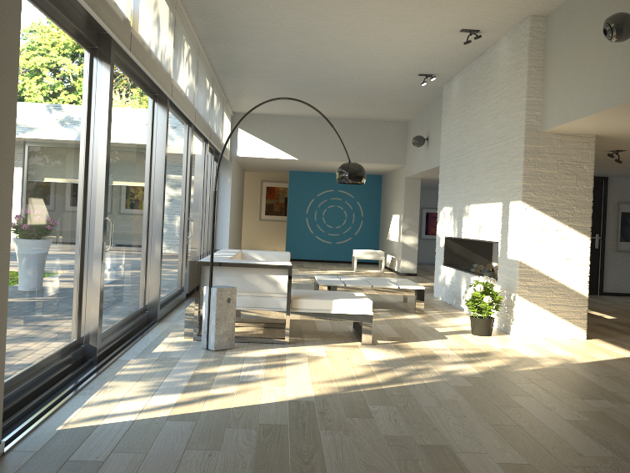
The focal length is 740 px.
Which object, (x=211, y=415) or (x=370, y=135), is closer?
(x=211, y=415)

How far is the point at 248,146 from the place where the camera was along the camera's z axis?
14499 millimetres

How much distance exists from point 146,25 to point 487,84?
14.0 ft

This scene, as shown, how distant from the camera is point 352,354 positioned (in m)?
5.72

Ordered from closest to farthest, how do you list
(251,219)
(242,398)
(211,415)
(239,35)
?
(211,415)
(242,398)
(239,35)
(251,219)

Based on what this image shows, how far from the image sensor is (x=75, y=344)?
16.1 ft

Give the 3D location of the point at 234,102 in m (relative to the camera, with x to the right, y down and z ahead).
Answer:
(-1.43, -2.39, 13.13)

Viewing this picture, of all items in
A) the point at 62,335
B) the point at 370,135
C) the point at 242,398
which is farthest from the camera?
the point at 370,135

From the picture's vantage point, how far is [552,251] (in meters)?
6.98

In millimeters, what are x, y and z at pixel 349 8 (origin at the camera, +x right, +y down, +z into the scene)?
(331, -2175, 7011)

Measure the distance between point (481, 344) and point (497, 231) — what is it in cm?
160

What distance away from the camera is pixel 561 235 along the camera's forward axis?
6.97 metres

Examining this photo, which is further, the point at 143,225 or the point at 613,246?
the point at 613,246

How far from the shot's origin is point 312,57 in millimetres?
9232

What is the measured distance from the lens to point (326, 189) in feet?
59.1

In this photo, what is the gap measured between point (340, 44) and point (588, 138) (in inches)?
119

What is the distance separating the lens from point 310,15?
7.31 metres

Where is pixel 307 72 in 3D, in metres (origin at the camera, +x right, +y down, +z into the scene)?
(-0.10, -2.26, 10.20)

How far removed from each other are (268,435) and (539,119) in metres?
4.65

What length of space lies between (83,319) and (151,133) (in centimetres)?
234

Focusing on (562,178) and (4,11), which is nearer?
(4,11)

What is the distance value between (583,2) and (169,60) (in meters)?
3.61

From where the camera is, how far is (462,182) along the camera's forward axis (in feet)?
30.3
